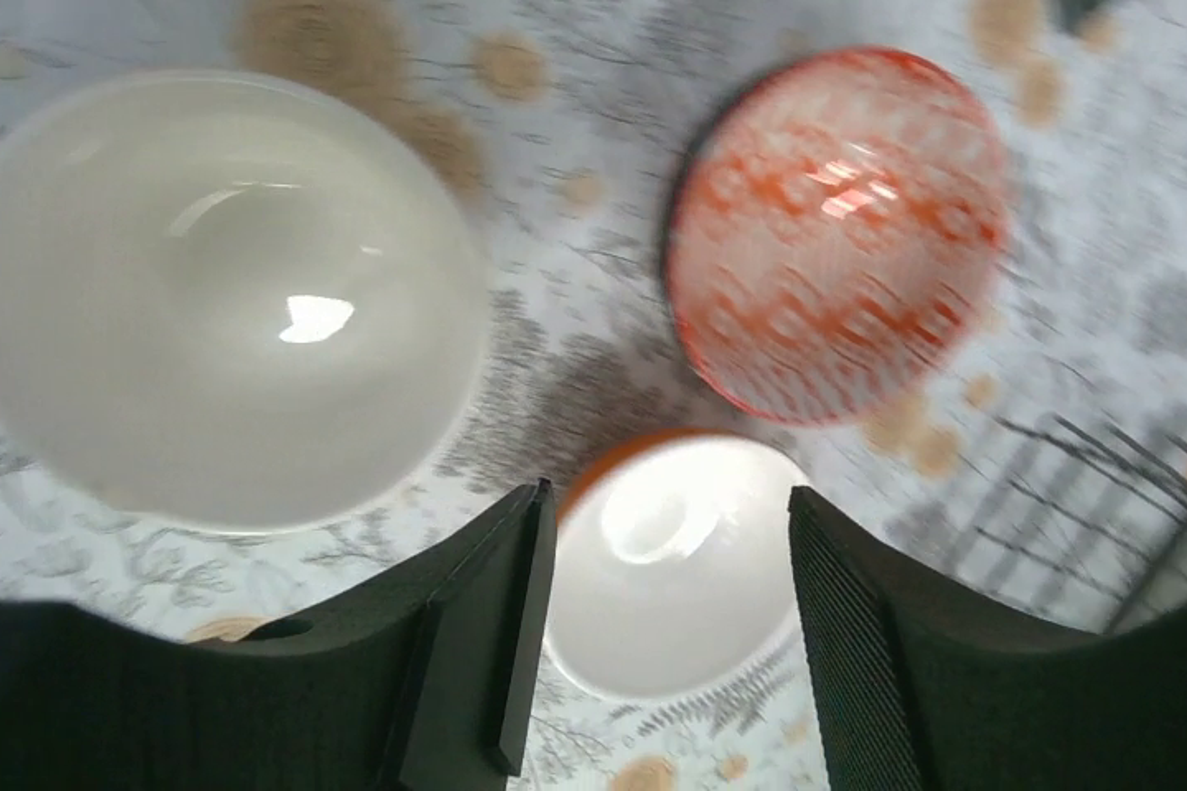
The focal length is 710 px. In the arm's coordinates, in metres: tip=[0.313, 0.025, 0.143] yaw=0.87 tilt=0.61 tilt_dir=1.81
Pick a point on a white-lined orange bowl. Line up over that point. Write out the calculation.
White-lined orange bowl: at (676, 569)
Where the gripper would land: (533, 323)
Error right in the image ~ 0.052 m
Error up in the image ~ -0.112 m
Image right, in the arm's axes = (cos(yaw), sin(yaw)) = (cos(0.87), sin(0.87)) = (0.645, 0.764)
Image up, in the arm's axes = (-sin(yaw), cos(yaw)) = (-0.764, 0.645)
Move = error right * image right + error up * image up = 0.052 * (0.645, 0.764) + (-0.112) * (-0.764, 0.645) = (0.119, -0.033) m
New position = tip + move = (0.313, 0.025) + (0.119, -0.033) = (0.432, -0.008) m
Distance to move = sqrt(0.119**2 + (-0.033)**2) = 0.123 m
Lined up before the move (within 0.02 m)? 0.123 >= 0.02, so no
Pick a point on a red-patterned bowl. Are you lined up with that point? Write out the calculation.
Red-patterned bowl: at (841, 231)
Where the gripper would land: (533, 323)
Error right in the image ~ 0.113 m
Error up in the image ~ 0.032 m
Image right, in the arm's axes = (cos(yaw), sin(yaw)) = (cos(0.87), sin(0.87)) = (0.645, 0.764)
Image up, in the arm's axes = (-sin(yaw), cos(yaw)) = (-0.764, 0.645)
Move = error right * image right + error up * image up = 0.113 * (0.645, 0.764) + 0.032 * (-0.764, 0.645) = (0.048, 0.107) m
New position = tip + move = (0.313, 0.025) + (0.048, 0.107) = (0.361, 0.132) m
Distance to move = sqrt(0.048**2 + 0.107**2) = 0.117 m
Lined up (within 0.02 m)? 0.117 >= 0.02, so no
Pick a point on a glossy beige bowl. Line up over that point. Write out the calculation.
Glossy beige bowl: at (223, 297)
Where the gripper would land: (533, 323)
Error right in the image ~ -0.098 m
Error up in the image ~ 0.019 m
Image right, in the arm's axes = (cos(yaw), sin(yaw)) = (cos(0.87), sin(0.87)) = (0.645, 0.764)
Image up, in the arm's axes = (-sin(yaw), cos(yaw)) = (-0.764, 0.645)
Move = error right * image right + error up * image up = -0.098 * (0.645, 0.764) + 0.019 * (-0.764, 0.645) = (-0.078, -0.063) m
New position = tip + move = (0.313, 0.025) + (-0.078, -0.063) = (0.235, -0.038) m
Distance to move = sqrt((-0.078)**2 + (-0.063)**2) = 0.100 m
Lined up before the move (within 0.02 m)? 0.100 >= 0.02, so no
